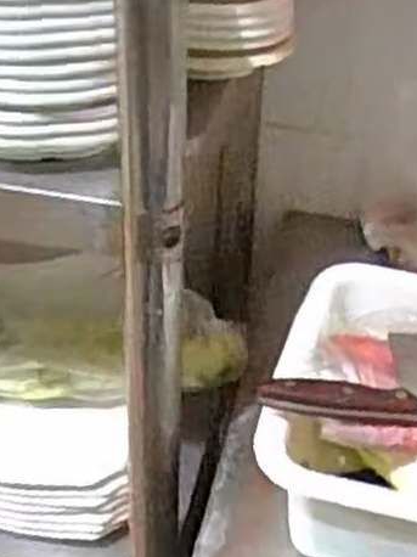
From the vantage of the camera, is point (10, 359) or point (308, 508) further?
point (10, 359)

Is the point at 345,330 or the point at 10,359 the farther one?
the point at 10,359

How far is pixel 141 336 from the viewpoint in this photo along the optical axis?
74.6 centimetres

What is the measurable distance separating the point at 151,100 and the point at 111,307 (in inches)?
15.01

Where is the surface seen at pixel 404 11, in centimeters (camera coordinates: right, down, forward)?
(21.3, -28.8, 105.8)

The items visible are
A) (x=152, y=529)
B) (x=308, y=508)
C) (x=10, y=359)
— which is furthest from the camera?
(x=10, y=359)

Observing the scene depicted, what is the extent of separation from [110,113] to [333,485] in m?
0.303

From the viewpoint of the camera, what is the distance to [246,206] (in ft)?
4.003

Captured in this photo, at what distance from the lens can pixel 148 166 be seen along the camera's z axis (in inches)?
28.50

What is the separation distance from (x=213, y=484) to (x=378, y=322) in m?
0.193

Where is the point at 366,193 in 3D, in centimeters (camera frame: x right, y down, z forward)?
(19.2, -10.1, 116.6)

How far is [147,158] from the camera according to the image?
718mm

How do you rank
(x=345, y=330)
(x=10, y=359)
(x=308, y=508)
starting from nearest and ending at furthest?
(x=308, y=508) → (x=345, y=330) → (x=10, y=359)

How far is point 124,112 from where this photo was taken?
69.1 centimetres

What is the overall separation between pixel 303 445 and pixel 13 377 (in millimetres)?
345

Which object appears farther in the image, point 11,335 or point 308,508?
point 11,335

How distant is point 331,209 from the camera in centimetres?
118.1

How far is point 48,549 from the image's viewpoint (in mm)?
954

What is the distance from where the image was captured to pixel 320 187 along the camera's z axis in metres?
1.169

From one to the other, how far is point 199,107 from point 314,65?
0.136 m

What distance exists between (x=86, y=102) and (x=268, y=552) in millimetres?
377

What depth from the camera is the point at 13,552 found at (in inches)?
37.52

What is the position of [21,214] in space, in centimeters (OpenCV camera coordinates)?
(-13.4, -4.5, 71.0)
